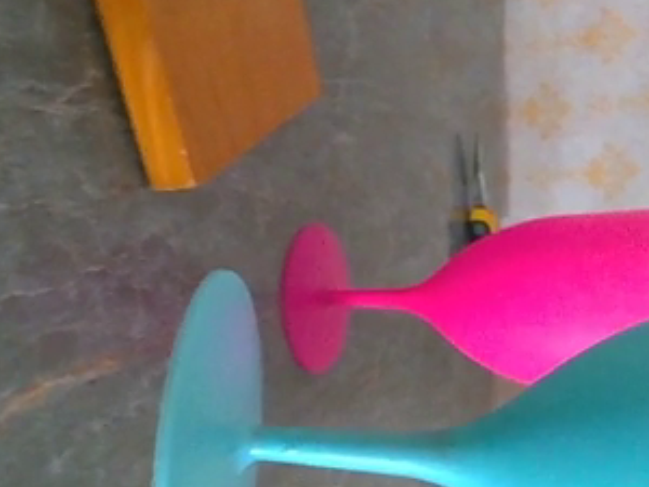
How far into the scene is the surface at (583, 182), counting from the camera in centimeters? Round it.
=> 84
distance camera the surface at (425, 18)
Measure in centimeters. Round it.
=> 62
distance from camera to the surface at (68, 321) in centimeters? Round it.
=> 27
